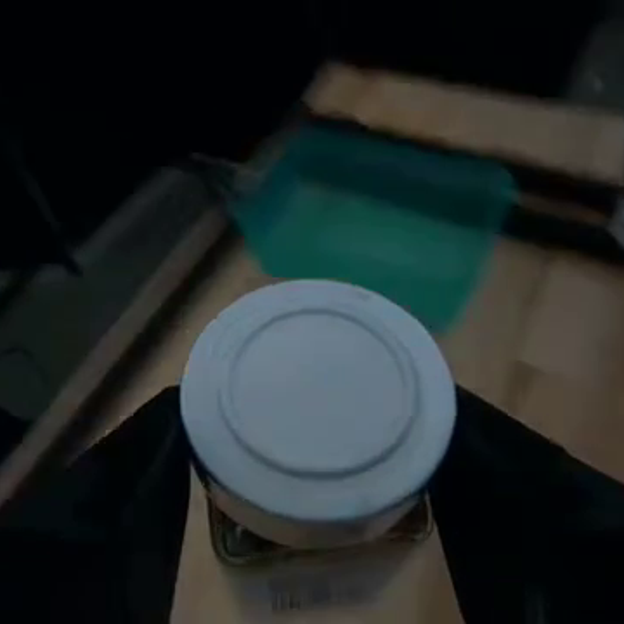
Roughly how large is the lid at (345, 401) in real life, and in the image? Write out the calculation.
Real span ~ 4.4 cm
Edge pixels: (182, 401), (455, 401)
Span in the image = 455 - 182 = 273 px
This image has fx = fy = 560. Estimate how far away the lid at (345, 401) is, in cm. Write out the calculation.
Distance from the camera = focal length * real span / span in the image = 560 * 4.4 / 273 = 9.0 cm
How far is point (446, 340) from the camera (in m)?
0.421
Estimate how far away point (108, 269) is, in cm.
172.6
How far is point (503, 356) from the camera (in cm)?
40.6
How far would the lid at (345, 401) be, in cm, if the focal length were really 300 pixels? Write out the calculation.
Distance from the camera = focal length * real span / span in the image = 300 * 4.4 / 273 = 4.8 cm
